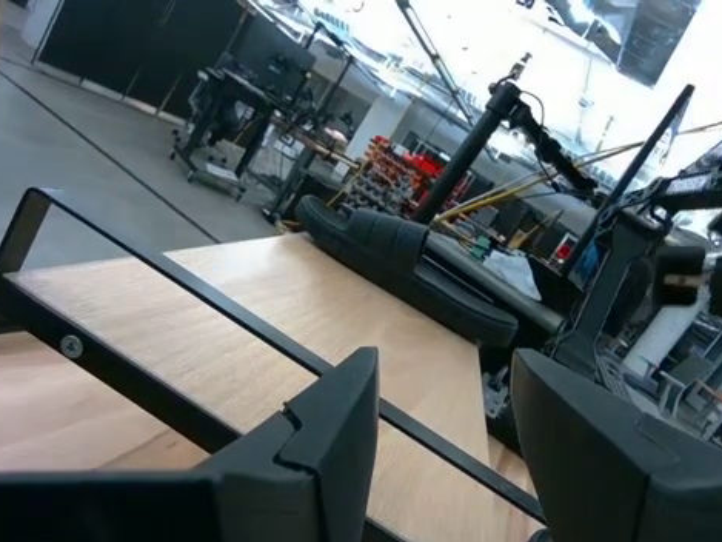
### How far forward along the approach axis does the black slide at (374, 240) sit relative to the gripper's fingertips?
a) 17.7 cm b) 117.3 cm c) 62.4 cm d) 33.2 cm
d

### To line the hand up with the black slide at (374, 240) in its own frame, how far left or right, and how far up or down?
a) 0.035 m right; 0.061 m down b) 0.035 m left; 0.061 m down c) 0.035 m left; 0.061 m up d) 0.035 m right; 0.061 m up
b

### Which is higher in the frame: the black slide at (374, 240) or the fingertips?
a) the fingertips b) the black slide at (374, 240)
b

